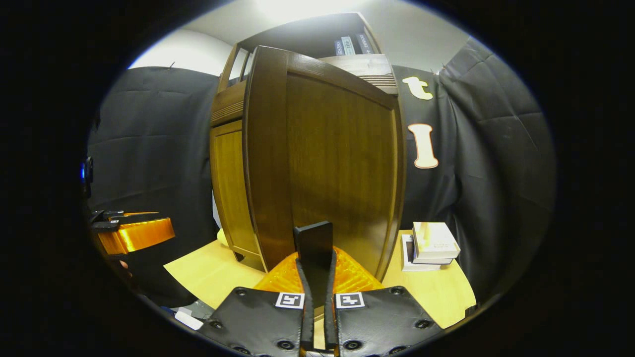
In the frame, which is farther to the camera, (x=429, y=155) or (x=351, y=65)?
(x=429, y=155)

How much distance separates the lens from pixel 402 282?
1.290 ft

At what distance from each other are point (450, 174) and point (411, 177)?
0.284 metres

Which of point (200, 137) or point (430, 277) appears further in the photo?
point (200, 137)

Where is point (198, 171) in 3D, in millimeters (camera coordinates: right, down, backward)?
(-809, -80, -843)

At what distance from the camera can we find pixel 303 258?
111 mm

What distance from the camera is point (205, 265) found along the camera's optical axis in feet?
1.577

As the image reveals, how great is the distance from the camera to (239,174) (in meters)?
0.411

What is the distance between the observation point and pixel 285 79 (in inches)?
4.69

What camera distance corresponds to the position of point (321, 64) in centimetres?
13.9

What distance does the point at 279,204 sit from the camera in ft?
0.446

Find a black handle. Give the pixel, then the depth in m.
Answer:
[313, 243], 0.117 m

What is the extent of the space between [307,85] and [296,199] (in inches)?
5.27

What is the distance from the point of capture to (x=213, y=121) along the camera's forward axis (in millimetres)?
401

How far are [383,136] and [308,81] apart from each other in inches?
6.12

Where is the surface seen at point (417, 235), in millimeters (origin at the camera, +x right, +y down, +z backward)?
(411, 248, -529)

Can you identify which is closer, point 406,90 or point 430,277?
point 430,277

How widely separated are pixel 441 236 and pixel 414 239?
12.6 centimetres
